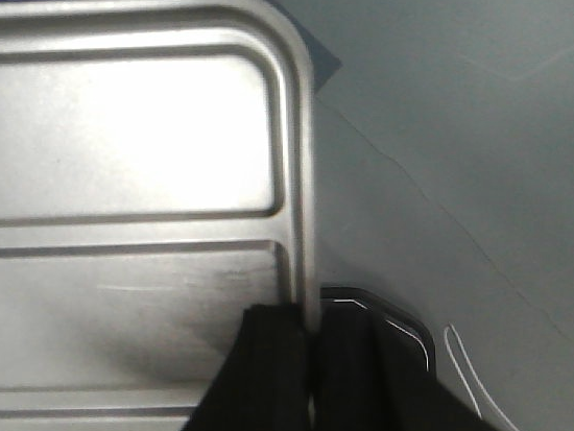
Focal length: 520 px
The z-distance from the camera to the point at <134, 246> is twelve centimetres.
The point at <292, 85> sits ten centimetres from the camera.
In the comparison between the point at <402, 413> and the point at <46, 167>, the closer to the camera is the point at <402, 413>.
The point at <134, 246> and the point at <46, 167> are three centimetres apart.
